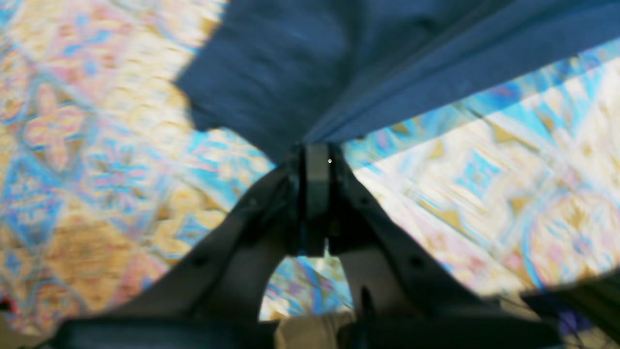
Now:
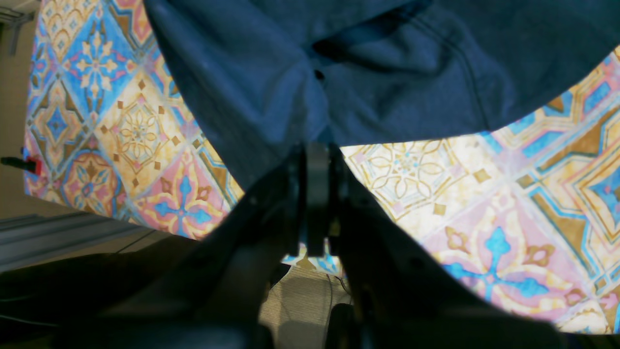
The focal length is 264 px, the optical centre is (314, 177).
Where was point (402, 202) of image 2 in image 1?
hidden
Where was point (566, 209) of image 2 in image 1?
[441, 204]
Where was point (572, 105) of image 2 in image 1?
[417, 131]
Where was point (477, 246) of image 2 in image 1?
hidden
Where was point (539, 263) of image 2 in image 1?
[441, 248]
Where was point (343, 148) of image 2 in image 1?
hidden
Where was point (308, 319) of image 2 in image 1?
out of view
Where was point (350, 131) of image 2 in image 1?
hidden
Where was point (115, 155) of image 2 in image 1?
[70, 282]
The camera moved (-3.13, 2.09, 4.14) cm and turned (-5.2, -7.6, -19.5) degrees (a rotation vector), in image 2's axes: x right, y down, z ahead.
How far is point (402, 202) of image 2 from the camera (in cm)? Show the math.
In image 1: hidden, so can't triangulate
Depth by eye: about 18.1 cm
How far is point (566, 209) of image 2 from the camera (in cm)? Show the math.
In image 1: (441, 204)
Lens distortion: small
Corrected for the turn = (441, 204) rotated by (5.2, 7.6, 19.5) degrees = (471, 231)
Disparity in x = 471 - 566 = -95 px
Pixels from centre = 471 - 314 = 157 px
Depth = (focal length * move right - pixels from centre * move ahead) / disparity = (264 * (-3.13) - 157 * 4.14) / (-95) = (-826.32 - 649.98) / (-95) = -1476.3 / (-95) = 15.5 cm
